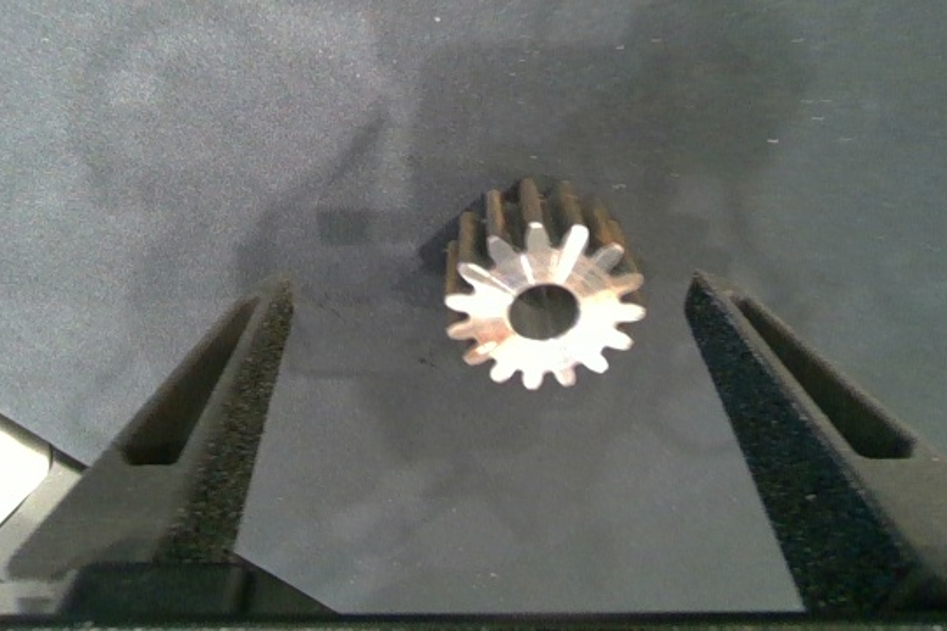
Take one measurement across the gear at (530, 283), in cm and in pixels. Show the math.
True size ≈ 4.0 cm
Edges: (445, 288), (643, 277)
Size in pixels = √((643 - 445)² + (288 - 277)²) = 198 px
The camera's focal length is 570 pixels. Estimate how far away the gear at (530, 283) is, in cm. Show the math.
Distance from the camera = focal length × true size / size in pixels = 570 × 4.0 / 198 = 11.5 cm
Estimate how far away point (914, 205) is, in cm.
12.8
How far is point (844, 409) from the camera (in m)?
0.086
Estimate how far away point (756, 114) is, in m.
0.118
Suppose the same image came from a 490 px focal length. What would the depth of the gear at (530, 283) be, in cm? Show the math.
Distance from the camera = focal length × true size / size in pixels = 490 × 4.0 / 198 = 9.9 cm
